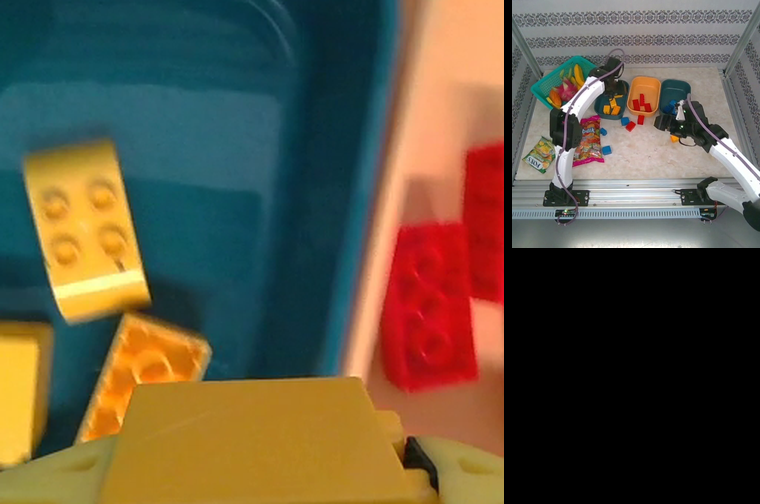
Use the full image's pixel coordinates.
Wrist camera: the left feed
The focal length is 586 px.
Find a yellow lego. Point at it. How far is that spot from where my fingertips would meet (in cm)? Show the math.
Where the fingertips would meet: at (274, 468), depth ≈ 9.4 cm
Yellow lego: at (249, 488), depth ≈ 6.6 cm
Forward = object depth - fingertip depth = 6.6 - 9.4 = -2.8 cm
Right of the fingertips ≈ -0.3 cm
Down from the fingertips ≈ -0.8 cm
Straight-line distance = √(forward² + right² + down²) = √((-2.8)² + (-0.3)² + (-0.8)²) = 2.9 cm
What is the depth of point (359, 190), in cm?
17.6
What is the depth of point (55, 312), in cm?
21.9
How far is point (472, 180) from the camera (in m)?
0.240
